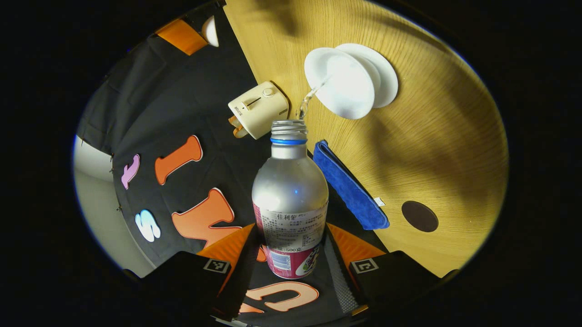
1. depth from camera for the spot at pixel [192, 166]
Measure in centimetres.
Approximately 43.9 cm
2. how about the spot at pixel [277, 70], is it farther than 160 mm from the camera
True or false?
True
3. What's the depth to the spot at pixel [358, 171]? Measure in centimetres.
Approximately 28.6 cm
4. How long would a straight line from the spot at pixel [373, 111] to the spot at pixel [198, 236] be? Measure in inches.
Approximately 24.1 in
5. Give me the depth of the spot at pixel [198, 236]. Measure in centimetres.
Approximately 38.3 cm
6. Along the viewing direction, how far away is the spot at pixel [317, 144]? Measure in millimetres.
Approximately 382 mm
